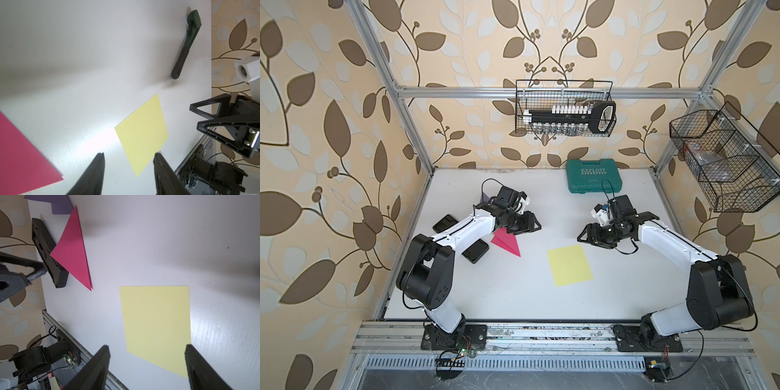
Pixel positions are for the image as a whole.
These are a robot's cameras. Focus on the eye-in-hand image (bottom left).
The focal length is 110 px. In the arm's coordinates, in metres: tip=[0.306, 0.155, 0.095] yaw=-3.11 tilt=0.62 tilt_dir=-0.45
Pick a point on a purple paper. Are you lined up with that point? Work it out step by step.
Purple paper: pixel (53, 201)
Where the gripper would land if lowered straight down: (177, 315)
Error right in the image: about -0.335 m
Error up in the image: about 0.221 m
Image right, in the arm's axes = (cos(yaw), sin(yaw)) = (cos(-3.11), sin(-3.11)) = (-1.000, -0.032)
Image up, in the arm's axes = (-sin(yaw), cos(yaw)) = (0.032, -1.000)
Move = error right * image right + error up * image up = -0.335 * (-1.000, -0.032) + 0.221 * (0.032, -1.000) = (0.342, -0.210) m
Goal = tip + move = (0.306, 0.155) + (0.342, -0.210) = (0.648, -0.055) m
Length of the move = sqrt(0.342^2 + (-0.210)^2) = 0.401 m
Lined up (within 0.02 m)? 0.401 >= 0.02, so no
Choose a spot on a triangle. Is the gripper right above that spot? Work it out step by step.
Triangle: pixel (74, 251)
Where the gripper would land if lowered straight down: (177, 315)
Error right in the image: about -0.265 m
Error up in the image: about 0.100 m
Image right, in the arm's axes = (cos(yaw), sin(yaw)) = (cos(-3.11), sin(-3.11)) = (-1.000, -0.032)
Image up, in the arm's axes = (-sin(yaw), cos(yaw)) = (0.032, -1.000)
Move = error right * image right + error up * image up = -0.265 * (-1.000, -0.032) + 0.100 * (0.032, -1.000) = (0.268, -0.092) m
Goal = tip + move = (0.306, 0.155) + (0.268, -0.092) = (0.574, 0.063) m
Length of the move = sqrt(0.268^2 + (-0.092)^2) = 0.283 m
Lined up (within 0.02 m)? 0.283 >= 0.02, so no
